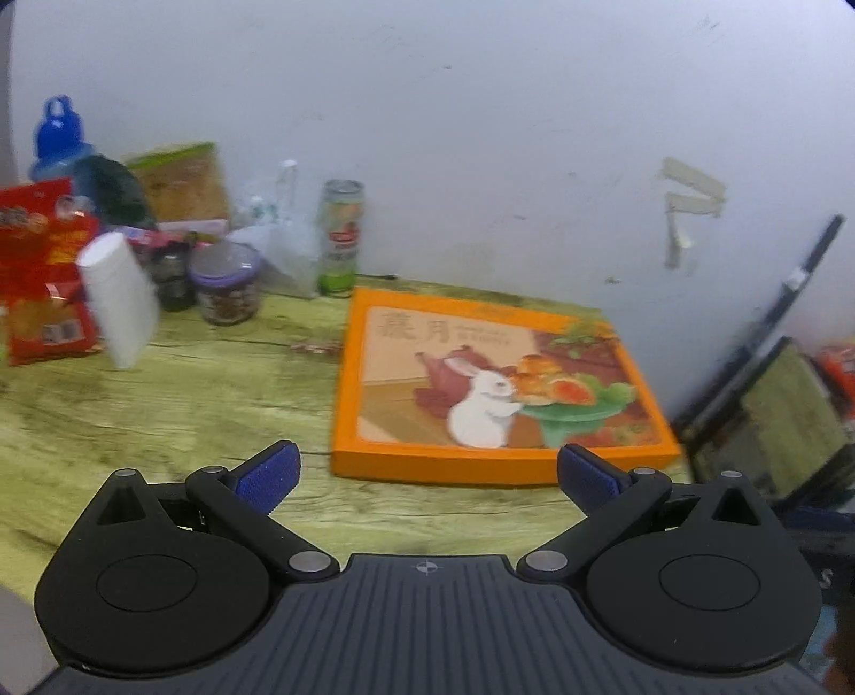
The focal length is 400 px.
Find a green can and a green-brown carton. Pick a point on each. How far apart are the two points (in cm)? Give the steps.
Green can: pixel (341, 235), depth ~ 54.2 cm
Green-brown carton: pixel (182, 182), depth ~ 50.6 cm
Gap in the image plane ~ 28.4 cm
Depth gap = 54.2 - 50.6 = 3.6 cm
Straight-line distance = sqrt(gap in the image plane**2 + depth gap**2) = sqrt(28.4**2 + 3.6**2) = 28.6 cm
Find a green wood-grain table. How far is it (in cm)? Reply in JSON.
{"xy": [177, 407], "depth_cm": 39.9}
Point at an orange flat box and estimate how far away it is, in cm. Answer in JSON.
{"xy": [492, 385], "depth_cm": 44.4}
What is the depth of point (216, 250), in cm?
49.4
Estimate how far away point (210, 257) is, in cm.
48.3
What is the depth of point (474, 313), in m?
0.539
